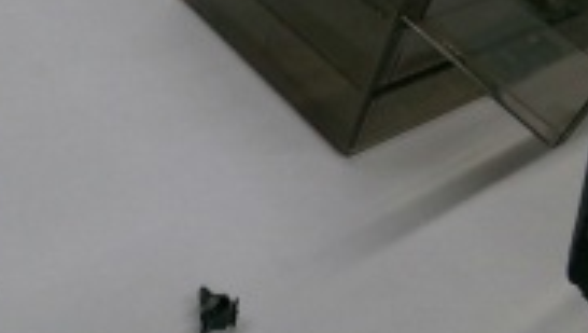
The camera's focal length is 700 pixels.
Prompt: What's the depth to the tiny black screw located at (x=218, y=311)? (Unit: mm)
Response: 223

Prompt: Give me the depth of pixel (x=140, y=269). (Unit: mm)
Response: 238

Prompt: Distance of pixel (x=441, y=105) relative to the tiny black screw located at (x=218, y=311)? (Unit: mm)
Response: 155

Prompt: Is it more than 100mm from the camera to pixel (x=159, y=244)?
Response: yes

